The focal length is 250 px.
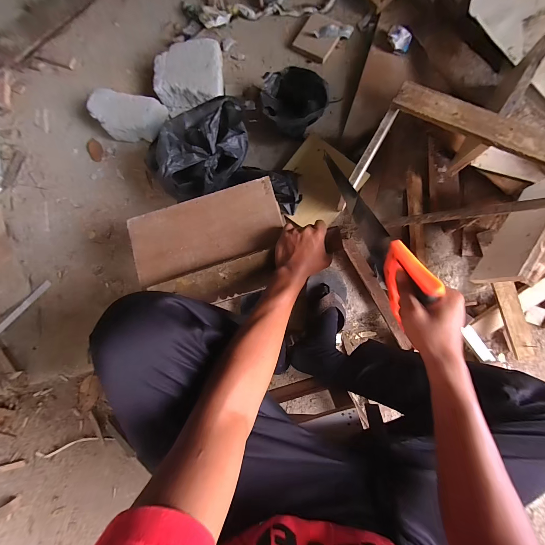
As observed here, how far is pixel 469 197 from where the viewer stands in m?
0.66

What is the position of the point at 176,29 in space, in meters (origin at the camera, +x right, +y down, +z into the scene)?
(-0.311, -0.791, 0.799)

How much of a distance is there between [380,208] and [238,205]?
42.6 cm

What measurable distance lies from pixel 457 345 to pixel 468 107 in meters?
0.47

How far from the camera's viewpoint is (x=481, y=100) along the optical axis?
2.130 feet

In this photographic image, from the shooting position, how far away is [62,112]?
0.82 meters

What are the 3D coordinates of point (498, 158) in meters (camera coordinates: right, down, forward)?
(0.570, -0.287, 0.620)

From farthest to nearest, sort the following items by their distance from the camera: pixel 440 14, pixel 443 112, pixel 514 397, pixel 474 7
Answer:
pixel 440 14 → pixel 474 7 → pixel 443 112 → pixel 514 397

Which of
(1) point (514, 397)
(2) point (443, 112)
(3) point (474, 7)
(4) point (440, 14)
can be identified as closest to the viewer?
(1) point (514, 397)

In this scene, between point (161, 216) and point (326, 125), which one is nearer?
point (161, 216)

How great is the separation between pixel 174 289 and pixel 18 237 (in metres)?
0.70

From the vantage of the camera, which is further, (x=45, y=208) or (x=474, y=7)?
(x=45, y=208)

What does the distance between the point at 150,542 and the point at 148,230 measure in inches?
18.92

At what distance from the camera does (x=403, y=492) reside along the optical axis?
34.9cm

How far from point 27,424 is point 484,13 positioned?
1.73m

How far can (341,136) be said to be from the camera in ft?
2.36

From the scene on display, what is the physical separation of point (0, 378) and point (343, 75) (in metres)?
1.40

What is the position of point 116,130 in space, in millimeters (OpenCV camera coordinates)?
(-456, -414, 717)

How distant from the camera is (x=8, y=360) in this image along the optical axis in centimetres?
74.2

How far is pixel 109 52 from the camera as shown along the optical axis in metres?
0.84

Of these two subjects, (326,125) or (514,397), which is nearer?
(514,397)

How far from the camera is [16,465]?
30.09 inches

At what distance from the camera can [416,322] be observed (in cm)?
31.1
